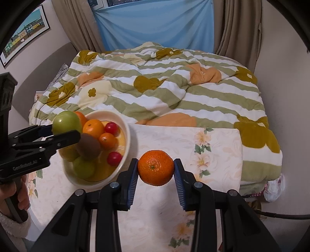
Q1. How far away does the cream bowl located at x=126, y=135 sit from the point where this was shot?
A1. about 242mm

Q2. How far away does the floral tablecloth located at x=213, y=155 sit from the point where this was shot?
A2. about 223mm

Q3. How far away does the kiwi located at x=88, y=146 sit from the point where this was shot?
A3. about 199mm

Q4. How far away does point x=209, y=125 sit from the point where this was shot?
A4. about 412mm

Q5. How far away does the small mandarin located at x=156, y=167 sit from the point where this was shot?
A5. about 101mm

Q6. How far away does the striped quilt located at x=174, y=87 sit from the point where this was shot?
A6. about 547mm

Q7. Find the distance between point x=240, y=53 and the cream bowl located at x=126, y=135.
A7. about 1288mm

